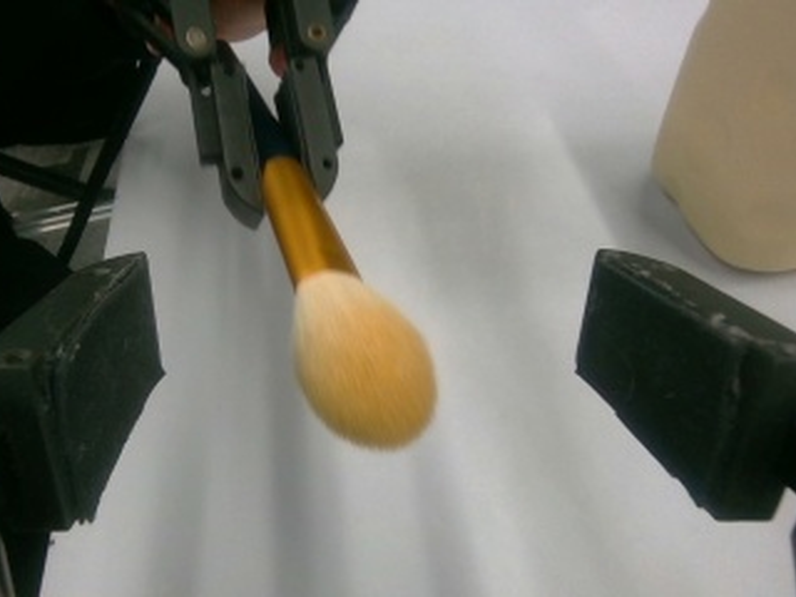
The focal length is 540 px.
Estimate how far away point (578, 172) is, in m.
0.27
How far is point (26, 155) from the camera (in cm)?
137.3
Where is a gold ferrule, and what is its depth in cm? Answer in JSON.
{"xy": [314, 252], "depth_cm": 11.0}
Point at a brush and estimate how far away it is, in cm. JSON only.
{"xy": [361, 354], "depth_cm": 9.1}
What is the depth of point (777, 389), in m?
0.06
